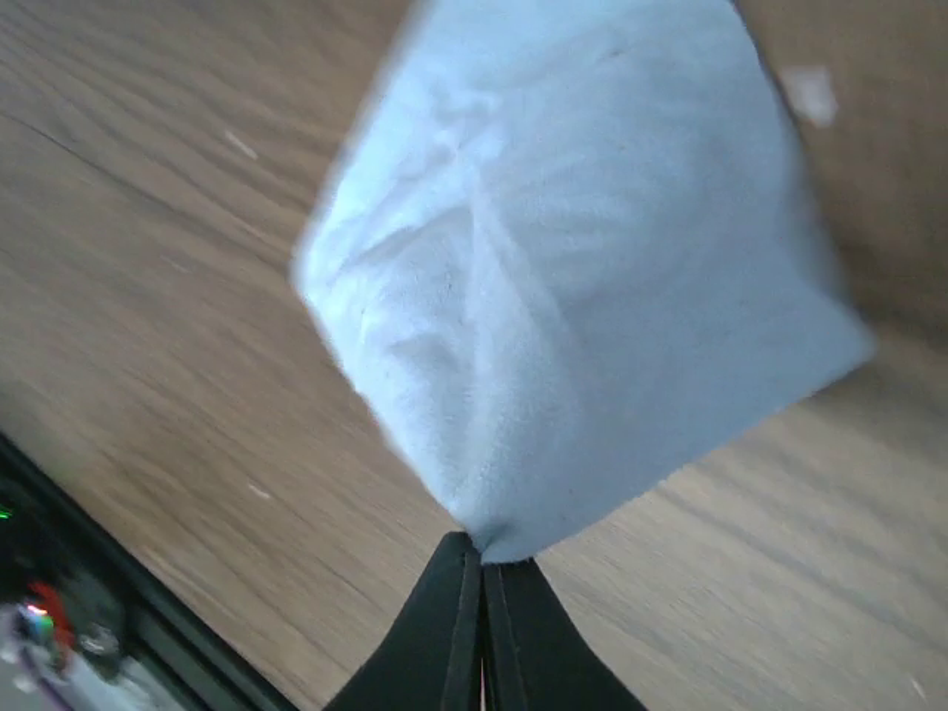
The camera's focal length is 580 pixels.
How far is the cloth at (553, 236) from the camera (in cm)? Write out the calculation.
Real span ≈ 13.8 cm
Endpoints: (340, 363), (779, 102)
Apparent span = sqrt((779 - 340)^2 + (363 - 102)^2) = 511 px
Distance = focal length * real span / apparent span = 580 * 13.8 / 511 = 15.7 cm
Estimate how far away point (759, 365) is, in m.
0.13
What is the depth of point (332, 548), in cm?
21.3
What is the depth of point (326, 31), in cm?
16.6
